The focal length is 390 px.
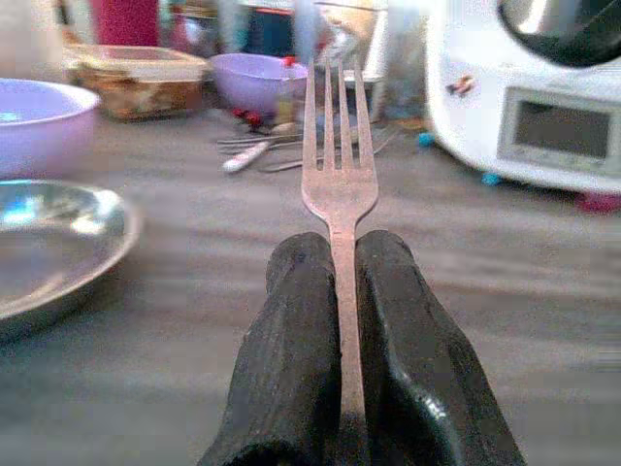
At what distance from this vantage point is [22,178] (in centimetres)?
24.6

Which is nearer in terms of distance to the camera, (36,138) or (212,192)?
(36,138)

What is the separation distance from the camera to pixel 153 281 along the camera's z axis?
0.21 m

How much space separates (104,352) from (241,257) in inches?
3.58

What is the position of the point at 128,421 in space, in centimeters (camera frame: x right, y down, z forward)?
(-6.6, 7.1, 14.2)

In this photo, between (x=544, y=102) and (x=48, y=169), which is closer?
(x=48, y=169)

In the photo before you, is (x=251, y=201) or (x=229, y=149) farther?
(x=229, y=149)

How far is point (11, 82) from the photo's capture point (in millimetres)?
323

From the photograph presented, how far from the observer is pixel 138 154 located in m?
0.37

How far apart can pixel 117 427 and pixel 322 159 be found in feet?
0.40

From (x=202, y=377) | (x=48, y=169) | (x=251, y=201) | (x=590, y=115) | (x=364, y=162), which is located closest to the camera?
(x=364, y=162)

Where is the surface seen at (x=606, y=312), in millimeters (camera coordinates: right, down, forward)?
(169, 48, 221)

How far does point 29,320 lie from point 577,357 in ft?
0.82

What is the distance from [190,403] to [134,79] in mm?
391

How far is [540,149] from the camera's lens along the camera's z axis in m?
0.38

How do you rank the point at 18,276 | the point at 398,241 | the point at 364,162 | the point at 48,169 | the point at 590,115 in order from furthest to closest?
the point at 590,115 > the point at 48,169 > the point at 18,276 > the point at 364,162 > the point at 398,241

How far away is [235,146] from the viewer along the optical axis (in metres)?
0.41

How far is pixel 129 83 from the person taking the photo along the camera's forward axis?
0.43 meters

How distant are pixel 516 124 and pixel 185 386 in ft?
1.27

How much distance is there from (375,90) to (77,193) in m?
0.44

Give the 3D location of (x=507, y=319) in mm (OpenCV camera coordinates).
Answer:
(106, 50, 208)

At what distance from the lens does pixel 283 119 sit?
19.05 inches

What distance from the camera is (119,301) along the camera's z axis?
0.638ft
